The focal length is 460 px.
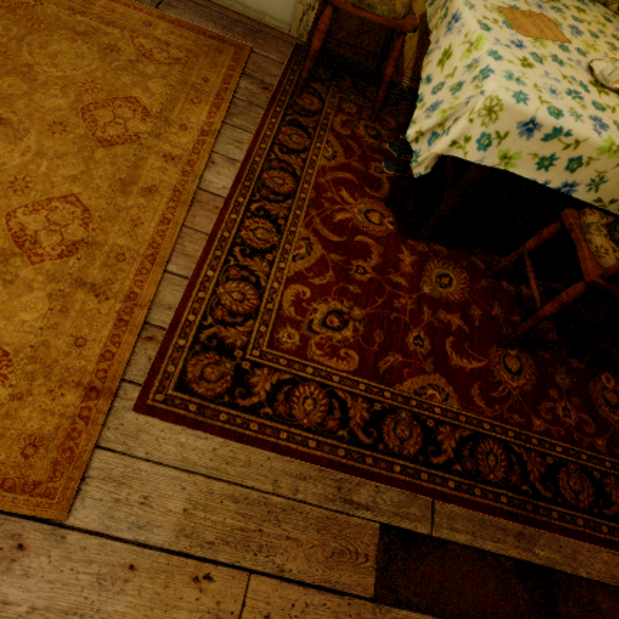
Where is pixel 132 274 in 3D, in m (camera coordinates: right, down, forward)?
(-0.68, -0.13, 1.78)

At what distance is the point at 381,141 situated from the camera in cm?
266

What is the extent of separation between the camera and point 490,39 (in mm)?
1737

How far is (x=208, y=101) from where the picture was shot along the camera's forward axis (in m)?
2.39

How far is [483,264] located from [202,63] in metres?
1.87

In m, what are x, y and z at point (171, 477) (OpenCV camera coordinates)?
(-0.44, 0.54, 1.48)

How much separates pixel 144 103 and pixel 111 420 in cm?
156

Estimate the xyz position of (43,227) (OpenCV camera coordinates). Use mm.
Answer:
(-1010, -314, 1772)

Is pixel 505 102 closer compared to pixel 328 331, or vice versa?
pixel 505 102

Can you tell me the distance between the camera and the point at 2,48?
2167mm

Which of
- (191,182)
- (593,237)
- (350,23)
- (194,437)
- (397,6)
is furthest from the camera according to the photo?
(350,23)

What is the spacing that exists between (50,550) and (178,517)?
343 millimetres

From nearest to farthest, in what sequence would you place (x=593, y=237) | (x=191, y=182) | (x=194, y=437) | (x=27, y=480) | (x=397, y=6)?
(x=27, y=480), (x=194, y=437), (x=593, y=237), (x=191, y=182), (x=397, y=6)

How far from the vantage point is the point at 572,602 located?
5.45ft

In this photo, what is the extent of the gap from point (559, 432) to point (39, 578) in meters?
1.98

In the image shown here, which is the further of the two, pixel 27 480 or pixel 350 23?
pixel 350 23

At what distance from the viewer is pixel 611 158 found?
1.67 metres

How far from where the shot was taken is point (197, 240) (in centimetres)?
196

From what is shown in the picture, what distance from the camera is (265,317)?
6.09 feet

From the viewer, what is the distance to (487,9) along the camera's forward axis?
1876 mm

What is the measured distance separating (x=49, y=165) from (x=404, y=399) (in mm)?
1746

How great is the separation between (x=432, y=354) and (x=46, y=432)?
1.47m

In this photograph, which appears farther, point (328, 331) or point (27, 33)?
point (27, 33)
